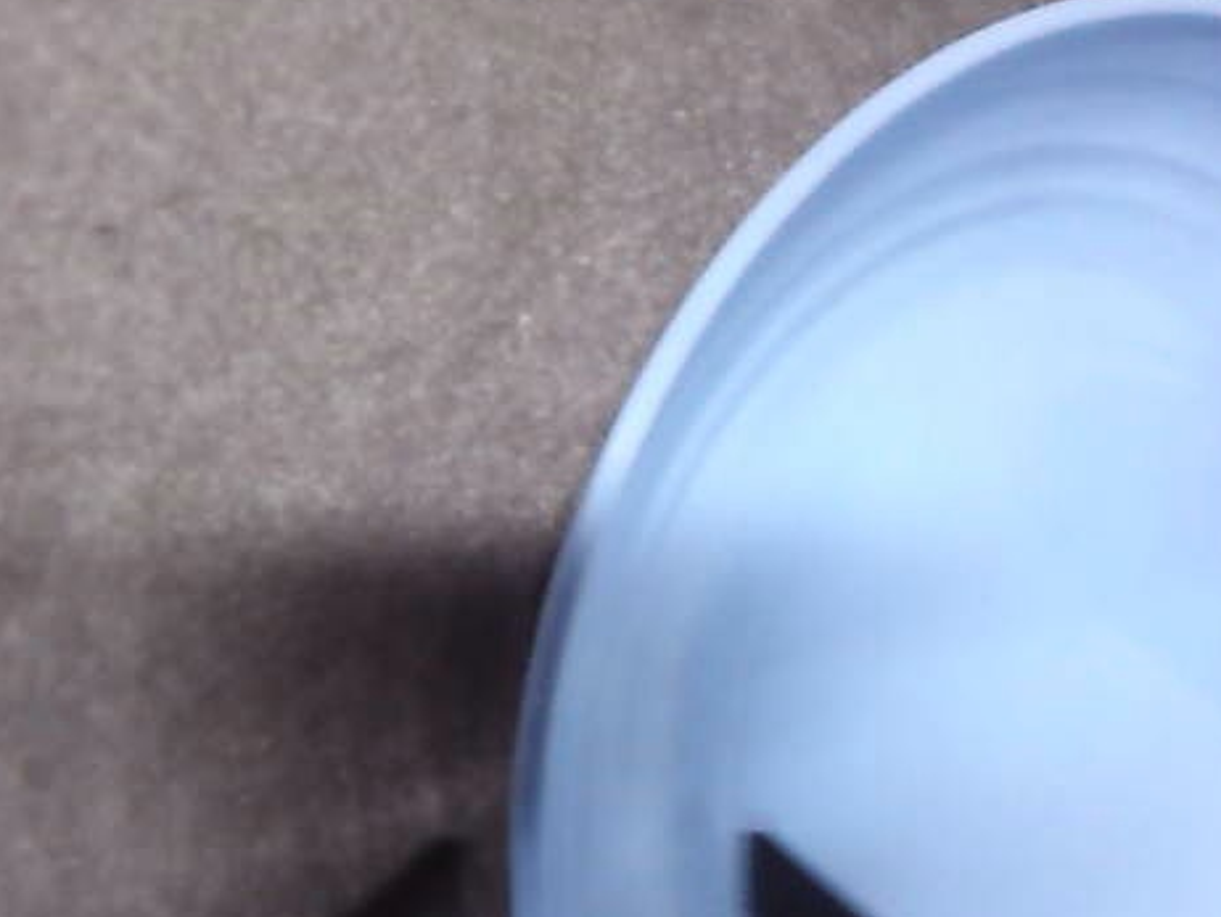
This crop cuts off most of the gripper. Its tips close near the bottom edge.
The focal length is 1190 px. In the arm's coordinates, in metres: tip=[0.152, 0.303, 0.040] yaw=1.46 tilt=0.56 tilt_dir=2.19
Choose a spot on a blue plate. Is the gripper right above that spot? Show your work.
Blue plate: pixel (992, 569)
Where the gripper would land: (562, 852)
Offset right in the picture ≈ 0.065 m
Offset up in the picture ≈ 0.032 m
Picture right, in the arm's axes = (cos(yaw), sin(yaw)) = (cos(1.46), sin(1.46)) = (0.111, 0.994)
Picture up, in the arm's axes = (-sin(yaw), cos(yaw)) = (-0.994, 0.111)
Move = offset right × picture right + offset up × picture up = 0.065 × (0.111, 0.994) + 0.032 × (-0.994, 0.111) = (-0.025, 0.068) m
Goal = tip + move = (0.152, 0.303) + (-0.025, 0.068) = (0.127, 0.371) m
Length of the move = √((-0.025)² + 0.068²) = 0.072 m
Lined up (within 0.02 m)? 0.072 ≥ 0.02, so no
